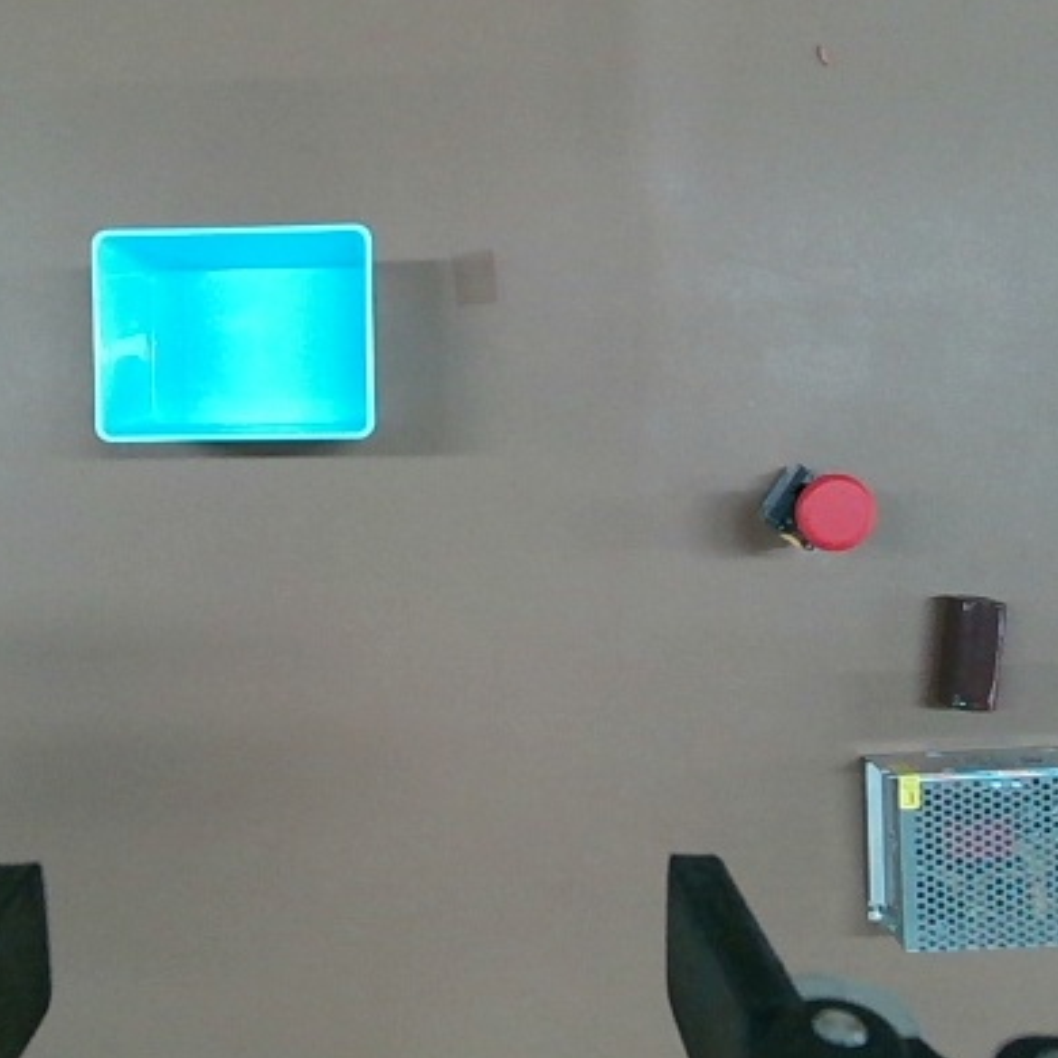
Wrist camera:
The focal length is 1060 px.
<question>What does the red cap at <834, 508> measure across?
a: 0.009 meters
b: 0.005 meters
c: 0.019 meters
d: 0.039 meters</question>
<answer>d</answer>
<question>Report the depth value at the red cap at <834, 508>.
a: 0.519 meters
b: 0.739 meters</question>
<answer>a</answer>
